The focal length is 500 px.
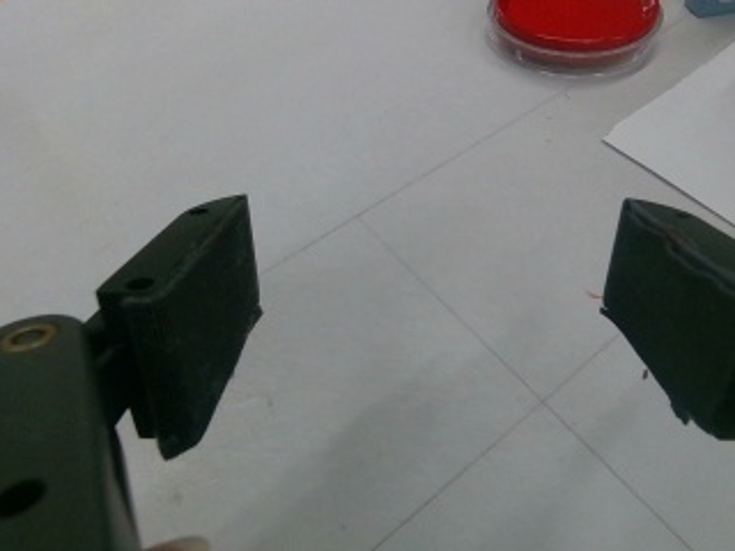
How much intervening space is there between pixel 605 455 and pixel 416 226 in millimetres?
95

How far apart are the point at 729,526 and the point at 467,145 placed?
0.151 meters

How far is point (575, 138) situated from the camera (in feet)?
0.645

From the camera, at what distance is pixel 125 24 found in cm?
29.0

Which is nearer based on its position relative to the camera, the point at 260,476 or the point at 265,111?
the point at 260,476

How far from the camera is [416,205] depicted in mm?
185

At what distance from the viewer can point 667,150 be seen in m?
0.186

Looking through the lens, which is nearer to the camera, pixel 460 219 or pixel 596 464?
pixel 596 464

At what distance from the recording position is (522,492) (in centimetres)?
12.4

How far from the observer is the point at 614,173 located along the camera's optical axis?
0.184 metres

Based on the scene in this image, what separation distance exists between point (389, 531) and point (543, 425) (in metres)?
0.049

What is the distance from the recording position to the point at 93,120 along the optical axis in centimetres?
23.7

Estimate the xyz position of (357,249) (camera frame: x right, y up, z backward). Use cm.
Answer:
(-0.3, 0.9, -17.7)

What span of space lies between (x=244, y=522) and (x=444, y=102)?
7.04 inches

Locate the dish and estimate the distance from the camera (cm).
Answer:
(575, 24), 22.1 cm

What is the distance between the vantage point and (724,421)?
0.074 m

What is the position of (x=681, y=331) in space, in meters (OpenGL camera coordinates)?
(0.054, -0.010, -0.082)

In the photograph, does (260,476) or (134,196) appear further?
(134,196)
